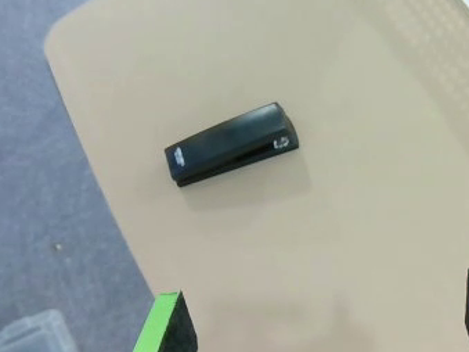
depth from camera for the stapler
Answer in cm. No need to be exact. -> 43 centimeters
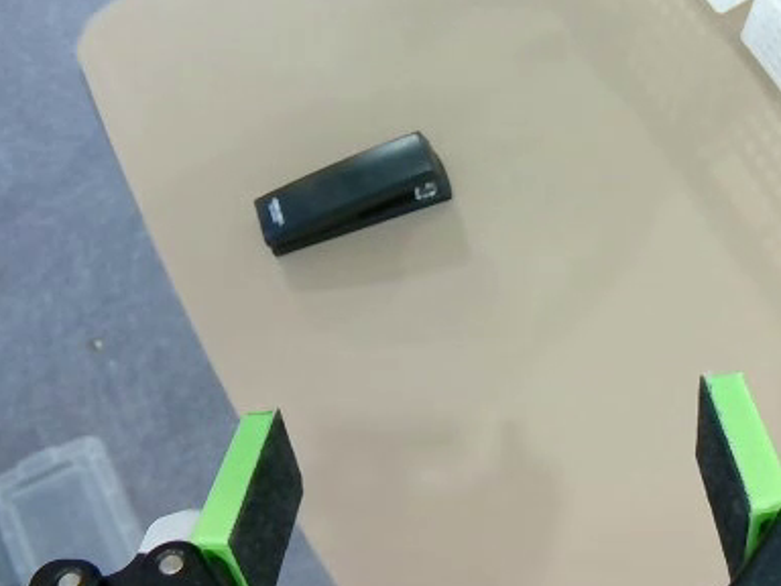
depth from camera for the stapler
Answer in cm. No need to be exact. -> 43 centimeters
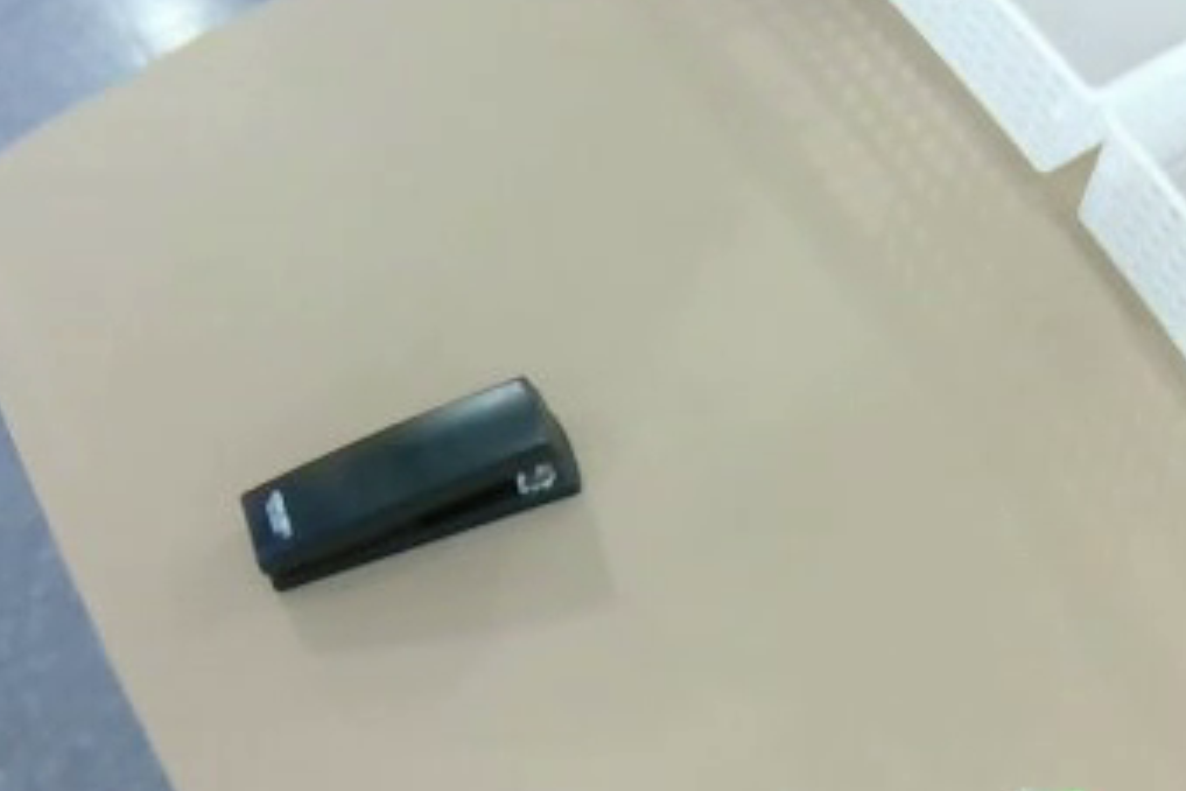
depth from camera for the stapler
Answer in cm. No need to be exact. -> 43 centimeters
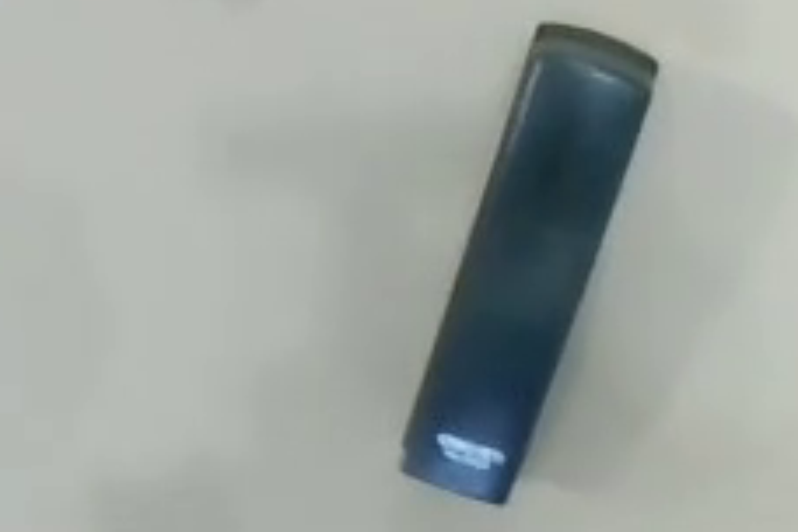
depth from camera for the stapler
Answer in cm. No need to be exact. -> 29 centimeters
